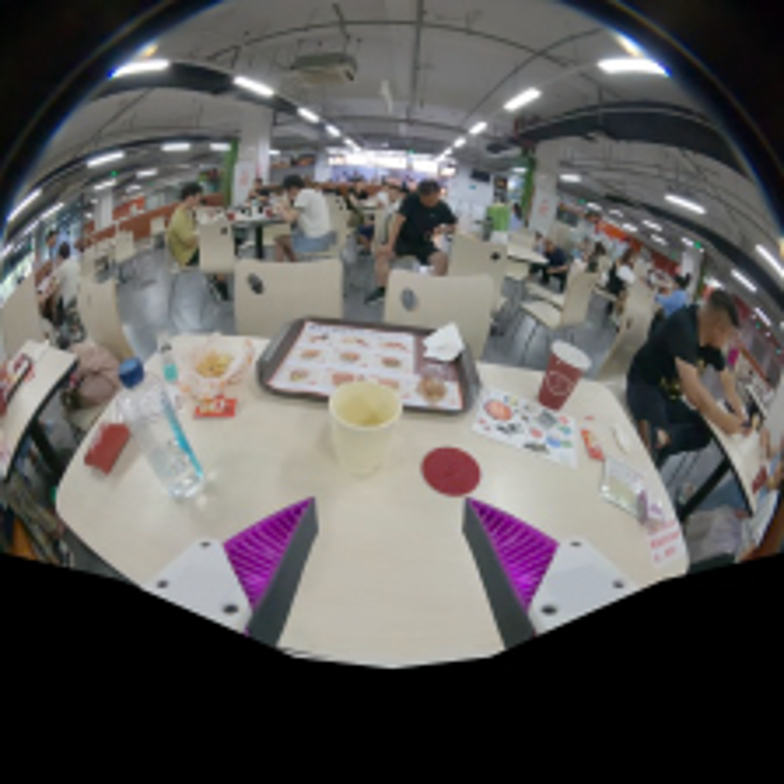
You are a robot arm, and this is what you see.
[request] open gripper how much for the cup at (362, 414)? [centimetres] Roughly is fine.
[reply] Roughly 7cm.
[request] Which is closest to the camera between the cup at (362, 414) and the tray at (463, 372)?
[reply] The cup.
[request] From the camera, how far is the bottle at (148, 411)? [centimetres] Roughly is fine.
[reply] Roughly 24cm.
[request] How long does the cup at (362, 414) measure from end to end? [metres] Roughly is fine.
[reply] Roughly 0.12m.
